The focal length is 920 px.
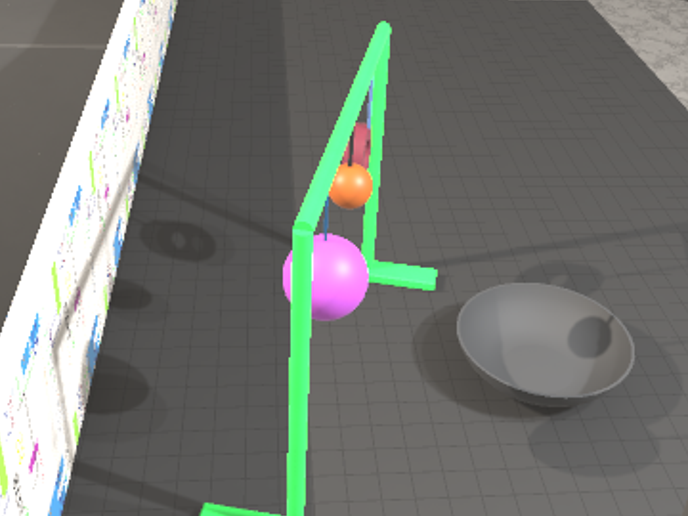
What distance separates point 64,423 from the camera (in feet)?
2.560

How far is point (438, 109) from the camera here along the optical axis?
1.437 metres

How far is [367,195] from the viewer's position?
0.784 metres

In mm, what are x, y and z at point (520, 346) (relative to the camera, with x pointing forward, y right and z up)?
(967, 185, -92)

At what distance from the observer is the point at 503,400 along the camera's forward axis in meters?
0.906

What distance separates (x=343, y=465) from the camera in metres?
0.831

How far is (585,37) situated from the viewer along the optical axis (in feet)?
5.686

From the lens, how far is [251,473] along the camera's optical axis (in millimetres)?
819

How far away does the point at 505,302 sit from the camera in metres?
0.985

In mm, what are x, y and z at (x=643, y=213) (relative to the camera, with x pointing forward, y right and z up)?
(1206, 397, 60)

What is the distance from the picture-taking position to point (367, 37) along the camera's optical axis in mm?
1680

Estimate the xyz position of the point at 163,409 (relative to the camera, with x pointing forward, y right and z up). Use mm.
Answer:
(877, -169, -141)
